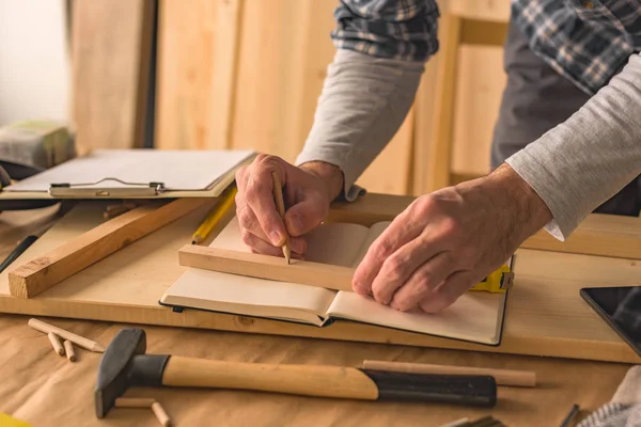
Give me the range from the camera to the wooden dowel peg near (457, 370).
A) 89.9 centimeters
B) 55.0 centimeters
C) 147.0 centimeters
A) 89.9 centimeters
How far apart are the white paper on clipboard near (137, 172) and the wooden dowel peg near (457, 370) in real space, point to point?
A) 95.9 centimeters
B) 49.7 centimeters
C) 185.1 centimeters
B) 49.7 centimeters
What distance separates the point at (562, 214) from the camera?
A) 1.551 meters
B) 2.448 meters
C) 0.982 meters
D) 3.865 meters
C) 0.982 meters
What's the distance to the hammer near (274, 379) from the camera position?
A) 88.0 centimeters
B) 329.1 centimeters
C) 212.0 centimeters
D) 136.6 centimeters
A) 88.0 centimeters
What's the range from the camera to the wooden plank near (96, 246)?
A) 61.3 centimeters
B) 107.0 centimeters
B) 107.0 centimeters
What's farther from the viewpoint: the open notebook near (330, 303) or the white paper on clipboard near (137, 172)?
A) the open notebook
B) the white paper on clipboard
B) the white paper on clipboard
